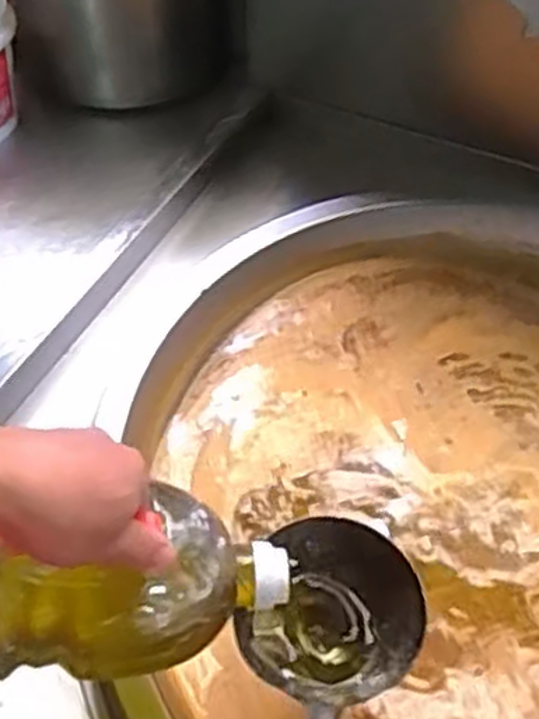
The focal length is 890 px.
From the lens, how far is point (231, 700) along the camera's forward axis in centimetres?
69.1

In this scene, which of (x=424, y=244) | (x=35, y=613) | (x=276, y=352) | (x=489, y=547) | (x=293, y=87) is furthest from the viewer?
(x=293, y=87)

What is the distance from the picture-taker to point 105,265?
90.8 cm

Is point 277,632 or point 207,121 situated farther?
point 207,121

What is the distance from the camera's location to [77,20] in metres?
0.983

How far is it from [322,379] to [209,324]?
11.8cm

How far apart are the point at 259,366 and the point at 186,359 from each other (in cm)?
7.3

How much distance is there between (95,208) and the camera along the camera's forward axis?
38.20 inches

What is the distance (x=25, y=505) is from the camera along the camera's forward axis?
0.443 metres

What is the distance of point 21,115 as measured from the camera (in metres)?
1.090

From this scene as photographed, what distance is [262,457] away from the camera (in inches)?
31.81

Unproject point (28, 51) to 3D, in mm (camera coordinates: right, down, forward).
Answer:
(-310, -395, 1072)

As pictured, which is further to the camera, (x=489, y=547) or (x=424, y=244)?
(x=424, y=244)

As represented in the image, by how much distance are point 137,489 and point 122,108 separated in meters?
0.706

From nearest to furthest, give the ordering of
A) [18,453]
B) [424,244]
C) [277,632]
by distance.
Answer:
[18,453], [277,632], [424,244]

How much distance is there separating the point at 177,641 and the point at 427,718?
220 millimetres

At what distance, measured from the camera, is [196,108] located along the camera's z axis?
1.090 metres

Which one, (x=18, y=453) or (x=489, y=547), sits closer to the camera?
(x=18, y=453)

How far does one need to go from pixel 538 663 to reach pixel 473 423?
0.198 metres

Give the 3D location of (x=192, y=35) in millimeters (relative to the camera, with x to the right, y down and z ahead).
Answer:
(-92, -398, 1046)

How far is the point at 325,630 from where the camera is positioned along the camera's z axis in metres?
0.657

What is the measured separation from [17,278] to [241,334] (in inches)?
9.47

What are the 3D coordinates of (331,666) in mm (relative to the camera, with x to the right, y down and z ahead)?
(36, 194, 645)
